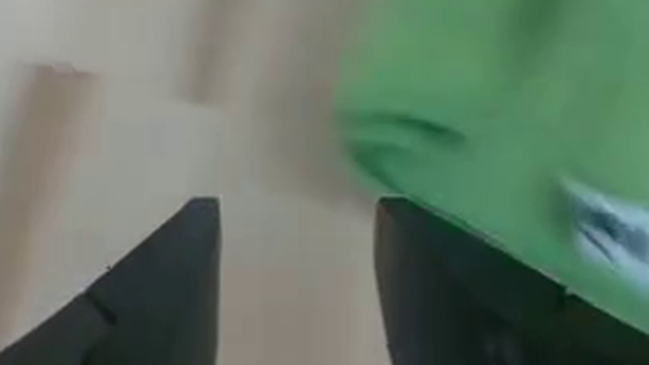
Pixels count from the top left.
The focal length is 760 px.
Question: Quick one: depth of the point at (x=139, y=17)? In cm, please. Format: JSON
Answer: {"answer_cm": 18}

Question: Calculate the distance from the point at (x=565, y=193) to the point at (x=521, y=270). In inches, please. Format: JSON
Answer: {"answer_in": 4}

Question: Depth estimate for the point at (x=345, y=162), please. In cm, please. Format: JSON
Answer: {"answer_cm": 19}

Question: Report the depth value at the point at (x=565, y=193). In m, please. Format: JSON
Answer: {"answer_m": 0.19}

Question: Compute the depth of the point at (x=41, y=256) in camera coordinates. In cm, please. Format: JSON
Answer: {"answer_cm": 17}

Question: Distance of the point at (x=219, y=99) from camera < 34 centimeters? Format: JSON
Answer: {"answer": true}

